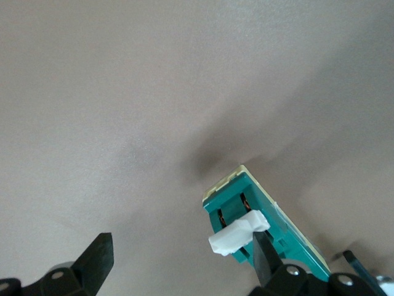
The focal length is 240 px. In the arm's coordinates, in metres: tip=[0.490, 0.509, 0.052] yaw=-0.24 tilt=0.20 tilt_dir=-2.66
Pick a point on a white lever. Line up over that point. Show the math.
White lever: pixel (239, 233)
Going straight down, the gripper lands at: (195, 199)
Error right in the image ≈ 0.039 m
Error up in the image ≈ 0.010 m, after correcting for the viewing angle (in raw pixels, the point is below the landing spot)
Image right, in the arm's axes = (cos(yaw), sin(yaw)) = (cos(-0.24), sin(-0.24)) = (0.971, -0.238)
Image up, in the arm's axes = (-sin(yaw), cos(yaw)) = (0.238, 0.971)
Move = error right × image right + error up × image up = 0.039 × (0.971, -0.238) + 0.010 × (0.238, 0.971) = (0.040, 0.000) m
Target = tip + move = (0.490, 0.509) + (0.040, 0.000) = (0.530, 0.509) m
Length of the move = √(0.040² + 0.000²) = 0.040 m
Lined up to begin with (within 0.02 m)? 0.040 ≥ 0.02, so no
